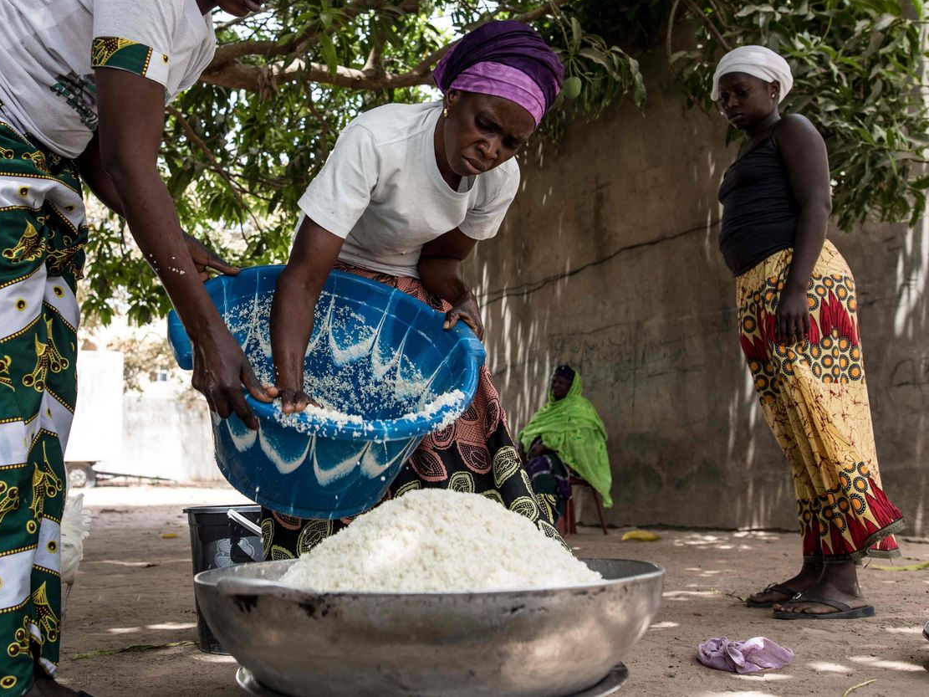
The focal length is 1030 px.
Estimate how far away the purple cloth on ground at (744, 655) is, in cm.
264.1
